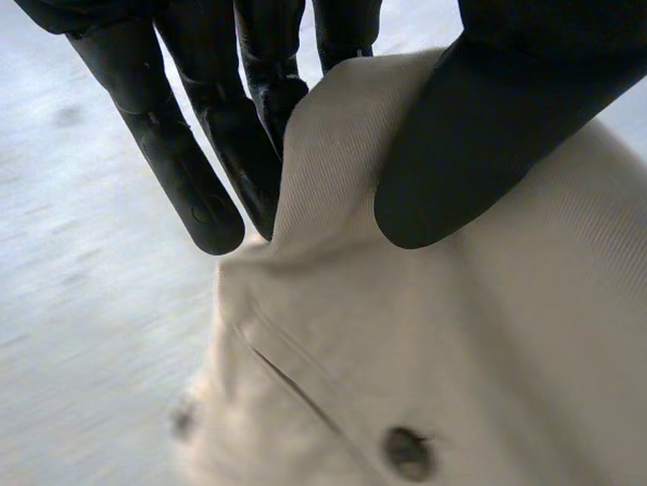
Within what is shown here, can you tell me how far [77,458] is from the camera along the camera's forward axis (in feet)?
1.672

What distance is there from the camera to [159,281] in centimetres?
61.5

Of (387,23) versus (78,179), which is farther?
(387,23)

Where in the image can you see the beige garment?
(451,361)

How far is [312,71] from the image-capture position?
80.3cm

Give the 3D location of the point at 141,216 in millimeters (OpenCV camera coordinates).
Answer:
(-280, -40, 659)

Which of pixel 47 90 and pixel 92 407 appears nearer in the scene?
pixel 92 407

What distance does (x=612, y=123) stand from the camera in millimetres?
802

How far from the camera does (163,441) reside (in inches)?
20.55

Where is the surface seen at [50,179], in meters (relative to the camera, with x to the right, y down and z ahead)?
(-0.434, -0.100, 0.681)

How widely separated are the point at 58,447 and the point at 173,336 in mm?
180

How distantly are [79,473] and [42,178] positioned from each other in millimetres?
444

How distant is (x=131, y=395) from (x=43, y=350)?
13.6 centimetres

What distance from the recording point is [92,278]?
24.04 inches

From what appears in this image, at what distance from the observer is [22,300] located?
1.943ft

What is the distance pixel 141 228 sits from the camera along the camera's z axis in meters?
0.650

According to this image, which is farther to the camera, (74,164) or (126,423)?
(74,164)

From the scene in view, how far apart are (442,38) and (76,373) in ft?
2.901
